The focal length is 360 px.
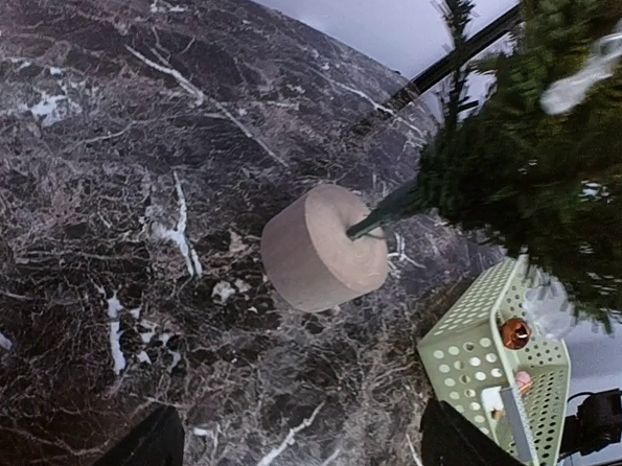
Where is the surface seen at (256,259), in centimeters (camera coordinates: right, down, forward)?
(-3.6, 1.8, 23.4)

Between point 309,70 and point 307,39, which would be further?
point 307,39

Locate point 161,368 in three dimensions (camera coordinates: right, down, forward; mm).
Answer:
(-75, 68, 161)

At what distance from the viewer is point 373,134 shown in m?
0.45

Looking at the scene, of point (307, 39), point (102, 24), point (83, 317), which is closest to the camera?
point (83, 317)

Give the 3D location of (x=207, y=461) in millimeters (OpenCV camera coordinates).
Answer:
(-52, 117, 152)

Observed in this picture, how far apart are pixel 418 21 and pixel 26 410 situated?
0.76 meters

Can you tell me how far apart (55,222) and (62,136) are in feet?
0.19

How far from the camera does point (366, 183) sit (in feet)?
1.24

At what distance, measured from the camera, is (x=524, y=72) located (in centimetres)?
9.0

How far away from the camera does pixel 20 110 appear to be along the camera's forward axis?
0.507ft

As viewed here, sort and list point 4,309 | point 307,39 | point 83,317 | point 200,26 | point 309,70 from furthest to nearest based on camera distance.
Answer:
point 307,39
point 309,70
point 200,26
point 83,317
point 4,309

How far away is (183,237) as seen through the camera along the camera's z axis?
20.3 centimetres

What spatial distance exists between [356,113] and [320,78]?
0.07 metres

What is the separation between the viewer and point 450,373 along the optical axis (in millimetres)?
283

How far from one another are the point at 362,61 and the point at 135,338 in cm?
56.6

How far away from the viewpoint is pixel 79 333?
0.14m

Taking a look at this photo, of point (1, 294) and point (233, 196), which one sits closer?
point (1, 294)

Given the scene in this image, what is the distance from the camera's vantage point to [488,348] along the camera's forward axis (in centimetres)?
25.7

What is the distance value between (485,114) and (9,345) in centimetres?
21.9

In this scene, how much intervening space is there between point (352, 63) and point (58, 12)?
0.44m

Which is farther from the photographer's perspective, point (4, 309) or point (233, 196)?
point (233, 196)

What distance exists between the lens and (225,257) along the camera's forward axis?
21.8 cm
